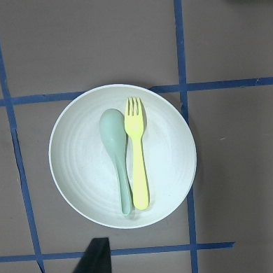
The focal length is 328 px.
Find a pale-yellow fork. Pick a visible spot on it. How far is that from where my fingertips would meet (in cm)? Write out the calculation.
Where the fingertips would meet: at (207, 246), depth ≈ 15.9 cm
Pale-yellow fork: at (137, 165), depth ≈ 45.5 cm
Ahead = object depth - fingertip depth = 45.5 - 15.9 = 29.6 cm
Right of the fingertips ≈ -7.6 cm
Down from the fingertips ≈ -4.0 cm
Total distance = √(ahead² + right² + down²) = √(29.6² + (-7.6)² + (-4.0)²) = 30.8 cm
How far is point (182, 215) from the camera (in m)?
0.49
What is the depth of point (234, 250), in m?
0.50
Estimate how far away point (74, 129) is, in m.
0.44
